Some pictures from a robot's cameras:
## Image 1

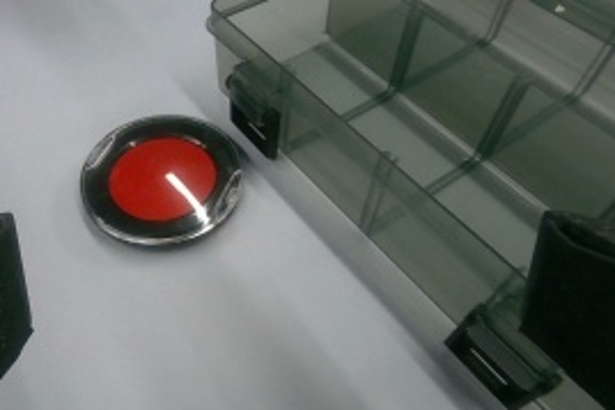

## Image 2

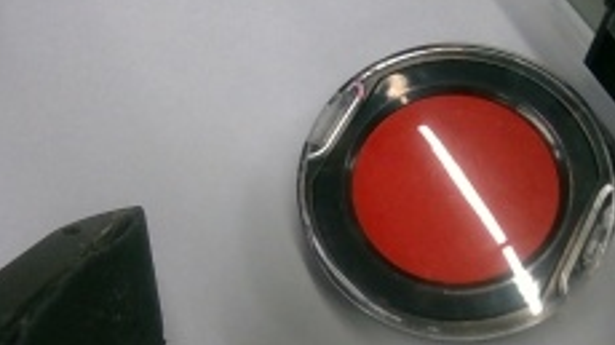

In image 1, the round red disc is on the left.
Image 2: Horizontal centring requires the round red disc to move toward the left.
